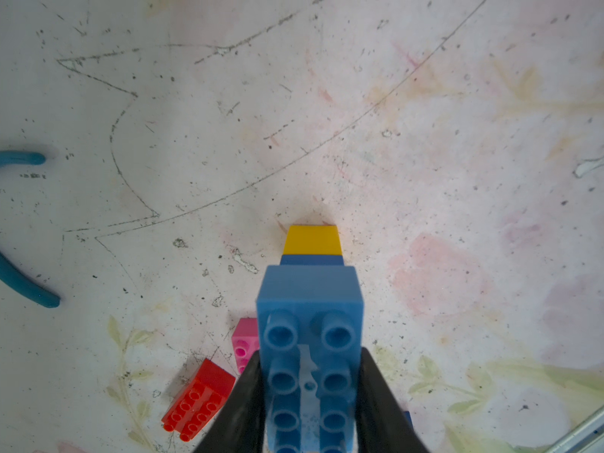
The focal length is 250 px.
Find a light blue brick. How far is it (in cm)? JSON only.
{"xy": [308, 298], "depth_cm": 7.4}
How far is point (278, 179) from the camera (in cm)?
16.2
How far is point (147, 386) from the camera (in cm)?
23.4
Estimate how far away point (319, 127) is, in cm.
15.0
